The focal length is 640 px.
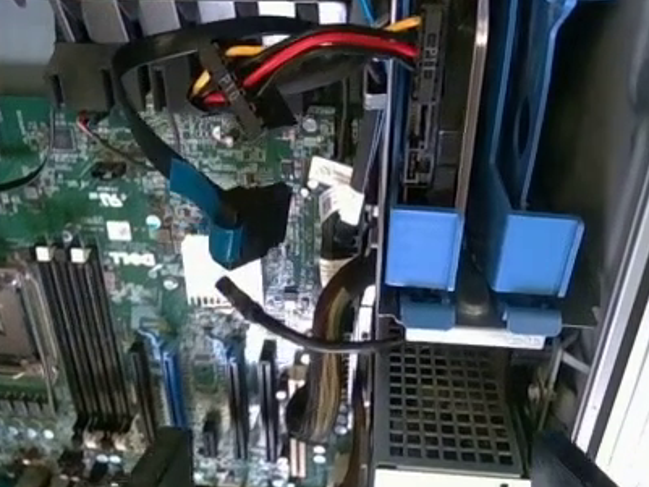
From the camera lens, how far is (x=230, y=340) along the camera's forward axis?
38.7 centimetres

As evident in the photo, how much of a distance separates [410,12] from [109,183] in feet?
0.751

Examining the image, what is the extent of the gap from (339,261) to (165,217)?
0.369 ft

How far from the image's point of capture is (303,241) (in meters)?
0.350

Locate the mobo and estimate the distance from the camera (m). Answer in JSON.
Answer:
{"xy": [38, 232], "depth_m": 0.363}

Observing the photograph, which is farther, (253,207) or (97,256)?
(97,256)

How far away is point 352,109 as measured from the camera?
308 millimetres

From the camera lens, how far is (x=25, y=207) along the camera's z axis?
356mm

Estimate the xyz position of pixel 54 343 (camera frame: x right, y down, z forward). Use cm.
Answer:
(-17.3, 6.4, 40.2)

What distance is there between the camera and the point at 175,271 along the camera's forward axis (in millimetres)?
367

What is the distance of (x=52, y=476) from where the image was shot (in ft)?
1.507

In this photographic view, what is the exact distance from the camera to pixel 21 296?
0.383 m

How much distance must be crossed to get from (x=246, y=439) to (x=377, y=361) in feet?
0.614

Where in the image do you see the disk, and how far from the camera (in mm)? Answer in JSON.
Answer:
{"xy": [442, 104], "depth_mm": 171}

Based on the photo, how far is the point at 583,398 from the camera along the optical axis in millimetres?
206

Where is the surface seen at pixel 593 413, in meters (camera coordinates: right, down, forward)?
(0.085, 0.054, 0.202)

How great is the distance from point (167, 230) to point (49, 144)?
76 millimetres

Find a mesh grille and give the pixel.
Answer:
[442, 403]

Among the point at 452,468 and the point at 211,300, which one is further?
the point at 211,300

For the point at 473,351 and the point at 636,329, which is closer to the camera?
the point at 636,329
